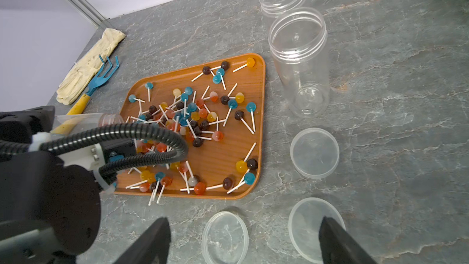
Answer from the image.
does the gripper's pointing line pass within 5 centimetres of the jar @ <298, 31>
no
What's the along-axis gap between the gripper tips and the jar @ <298, 31>? Answer in centimetres. Reply in plain English.
Something like 14.0 centimetres.
Is the orange tray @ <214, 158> beyond where the jaws end up after a 20 centimetres advance along their pointing direction?
no
